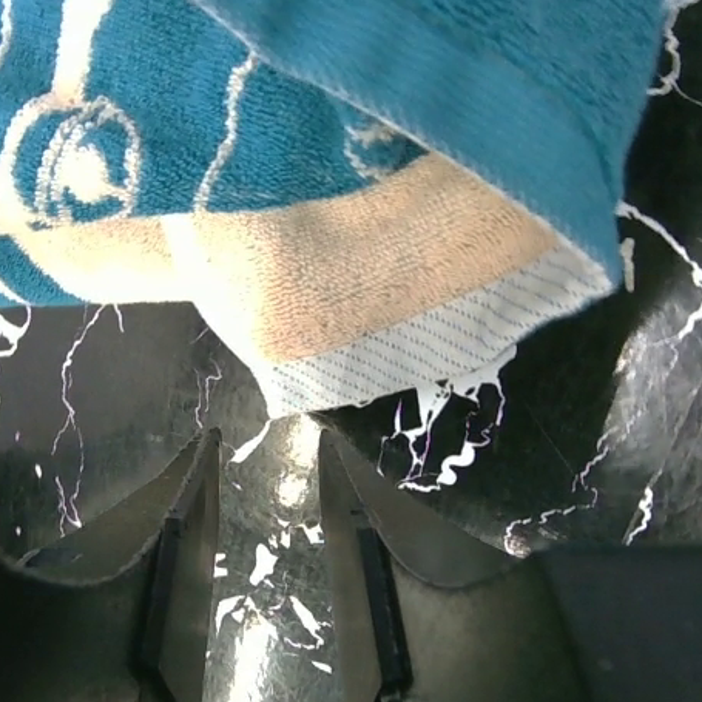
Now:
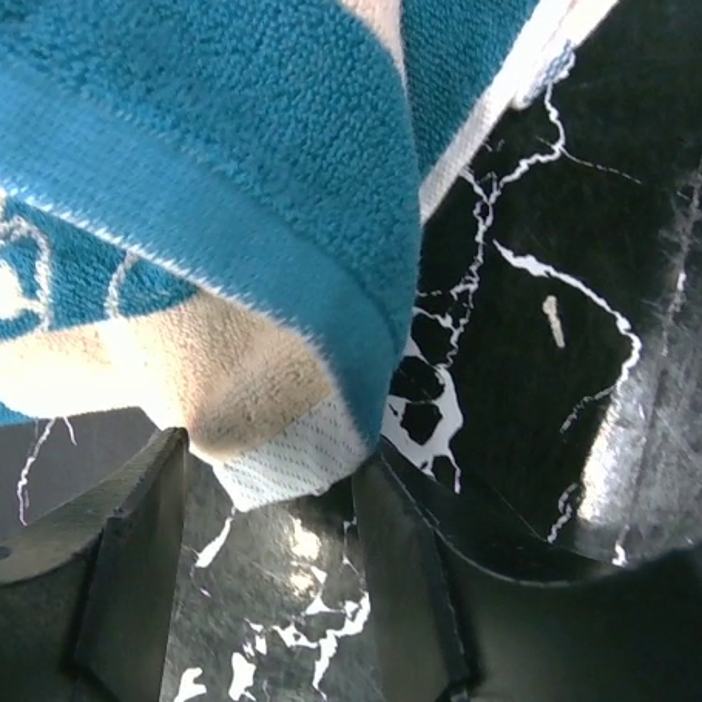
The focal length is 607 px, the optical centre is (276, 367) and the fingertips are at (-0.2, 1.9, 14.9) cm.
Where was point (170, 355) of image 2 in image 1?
[236, 255]
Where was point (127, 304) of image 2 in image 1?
[218, 201]
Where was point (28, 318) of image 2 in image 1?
[111, 205]
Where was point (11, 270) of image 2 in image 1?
[99, 155]
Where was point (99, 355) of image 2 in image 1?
[160, 247]
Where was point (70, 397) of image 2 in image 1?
[124, 285]
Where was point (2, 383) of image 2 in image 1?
[58, 264]
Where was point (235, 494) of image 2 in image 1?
[274, 400]
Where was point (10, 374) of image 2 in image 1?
[66, 255]
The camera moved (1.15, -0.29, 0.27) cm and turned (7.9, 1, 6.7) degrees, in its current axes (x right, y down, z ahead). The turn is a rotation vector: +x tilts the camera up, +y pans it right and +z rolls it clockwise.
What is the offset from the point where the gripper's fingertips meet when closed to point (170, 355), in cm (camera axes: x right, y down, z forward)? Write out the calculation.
In image 1: (236, 255)
Lens distortion: small
Without the rotation = (236, 255) rotated by (-7.9, -1, -6.7) degrees = (218, 346)
Shift in x = 218 - 170 = 48 px
Pixels from centre = 218 - 276 = -58 px
Depth = (focal length * move right - pixels from centre * move ahead) / shift = (607 * 1.15 - (-58) * 0.27) / 48 = (698.05 - (-15.66)) / 48 = 713.71 / 48 = 14.9 cm
Right of the camera = (x - centre x) * depth / focal length = (170 - 276) * 14.9 / 607 = -2.6 cm
Down from the camera = (y - centre y) * depth / focal length = (355 - 367) * 14.9 / 607 = -0.3 cm
Offset = (right, down, depth) - fingertips = (-2.6, -0.3, 14.9) - (-0.2, 1.9, 14.9) = (-2.4, -2.2, 0.0) cm
Between the fingers? no
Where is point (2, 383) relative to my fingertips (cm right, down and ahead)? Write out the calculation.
In image 1: (58, 264)
Lens distortion: small
Without the rotation = (58, 264) rotated by (-7.9, -1, -6.7) degrees = (43, 375)
Shift in x = 43 - 2 = 41 px
Pixels from centre = 43 - 276 = -233 px
Depth = (focal length * move right - pixels from centre * move ahead) / shift = (607 * 1.15 - (-233) * 0.27) / 41 = (698.05 - (-62.91)) / 41 = 760.96 / 41 = 18.6 cm
Right of the camera = (x - centre x) * depth / focal length = (2 - 276) * 18.6 / 607 = -8.4 cm
Down from the camera = (y - centre y) * depth / focal length = (383 - 367) * 18.6 / 607 = 0.5 cm
Offset = (right, down, depth) - fingertips = (-8.4, 0.5, 18.6) - (-0.2, 1.9, 14.9) = (-8.2, -1.4, 3.7) cm
Between the fingers? no
